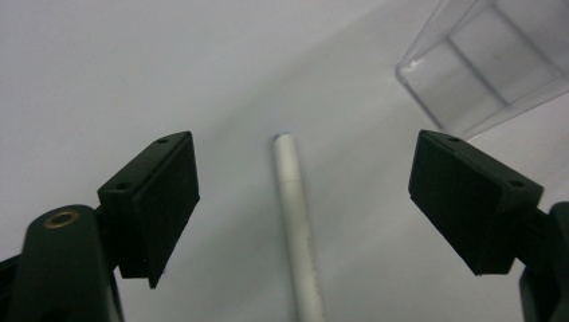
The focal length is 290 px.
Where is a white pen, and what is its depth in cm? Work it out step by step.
Position in the image: (295, 222)
Opposite edges: (285, 230), (310, 226)
Size in pixels = √((310 - 285)² + (230 - 226)²) = 25 px
Physical size ≈ 1.4 cm
Distance from the camera = focal length · physical size / size in pixels = 290 · 1.4 / 25 = 16.2 cm
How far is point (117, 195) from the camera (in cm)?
6.7
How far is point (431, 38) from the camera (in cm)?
19.0
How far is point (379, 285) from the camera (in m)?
0.155
